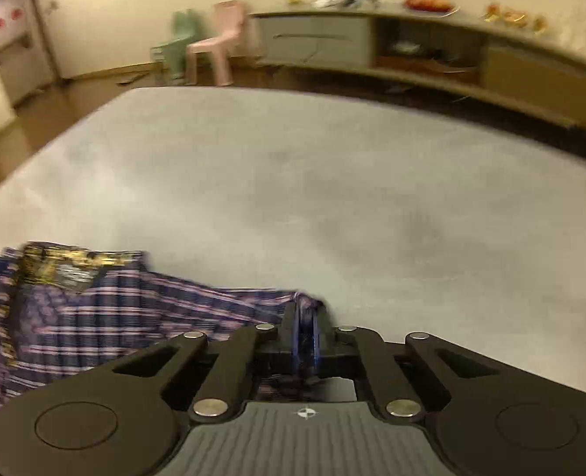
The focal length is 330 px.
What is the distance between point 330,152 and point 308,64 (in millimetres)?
1453

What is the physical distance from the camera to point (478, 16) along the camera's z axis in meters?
1.162

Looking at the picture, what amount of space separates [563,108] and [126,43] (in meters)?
3.619

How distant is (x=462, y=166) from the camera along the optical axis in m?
0.294

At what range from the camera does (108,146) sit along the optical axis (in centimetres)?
44.7

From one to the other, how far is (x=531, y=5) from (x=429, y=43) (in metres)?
0.603

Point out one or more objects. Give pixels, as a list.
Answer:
- shirt (135, 310)

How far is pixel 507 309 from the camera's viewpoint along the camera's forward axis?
18.4 cm

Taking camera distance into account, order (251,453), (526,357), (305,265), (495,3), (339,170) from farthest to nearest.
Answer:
(495,3), (339,170), (305,265), (526,357), (251,453)

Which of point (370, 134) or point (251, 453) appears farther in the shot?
point (370, 134)

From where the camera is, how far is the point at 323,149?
0.340m

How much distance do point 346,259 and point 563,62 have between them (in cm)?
137.2

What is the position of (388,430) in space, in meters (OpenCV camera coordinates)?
(0.017, 0.036, 0.051)

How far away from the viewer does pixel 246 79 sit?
77.25 inches

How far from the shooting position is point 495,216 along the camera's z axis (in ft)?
0.793

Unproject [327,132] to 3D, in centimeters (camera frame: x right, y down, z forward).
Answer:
(3.9, -12.1, 36.4)

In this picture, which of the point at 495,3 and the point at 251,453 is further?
the point at 495,3

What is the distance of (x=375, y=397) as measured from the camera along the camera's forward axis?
59mm
